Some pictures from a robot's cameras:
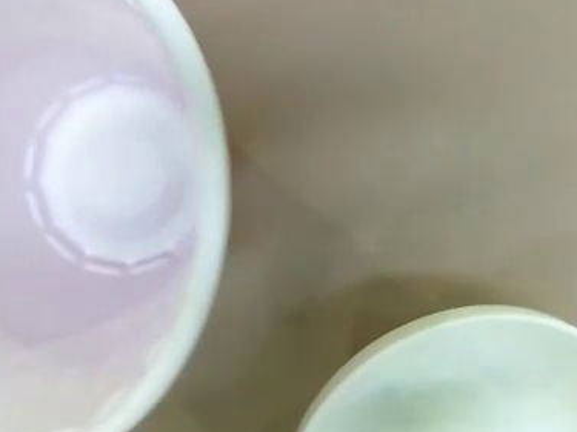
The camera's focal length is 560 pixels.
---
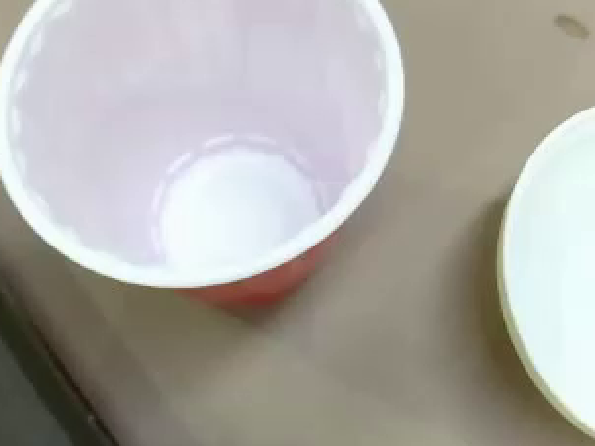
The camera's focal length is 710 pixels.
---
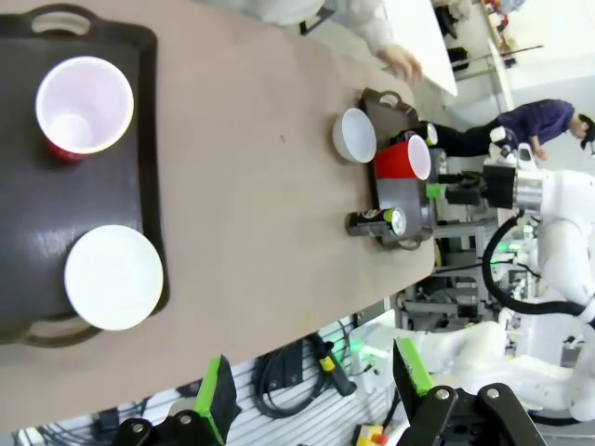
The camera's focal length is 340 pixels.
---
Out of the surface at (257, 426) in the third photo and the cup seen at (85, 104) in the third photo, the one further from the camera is the surface at (257, 426) in the third photo.
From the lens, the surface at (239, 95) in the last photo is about 0.547 metres away.
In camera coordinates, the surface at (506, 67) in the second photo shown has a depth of 0.282 metres.
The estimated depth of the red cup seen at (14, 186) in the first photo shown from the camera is 0.155 metres.
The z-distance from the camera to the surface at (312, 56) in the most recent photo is 0.716 metres.
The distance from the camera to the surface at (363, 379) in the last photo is 1.098 metres.
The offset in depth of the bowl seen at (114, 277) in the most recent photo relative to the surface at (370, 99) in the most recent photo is -0.504 metres.
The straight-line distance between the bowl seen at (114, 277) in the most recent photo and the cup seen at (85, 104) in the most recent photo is 0.215 metres.
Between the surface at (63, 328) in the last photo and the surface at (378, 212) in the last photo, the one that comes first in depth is the surface at (63, 328) in the last photo.
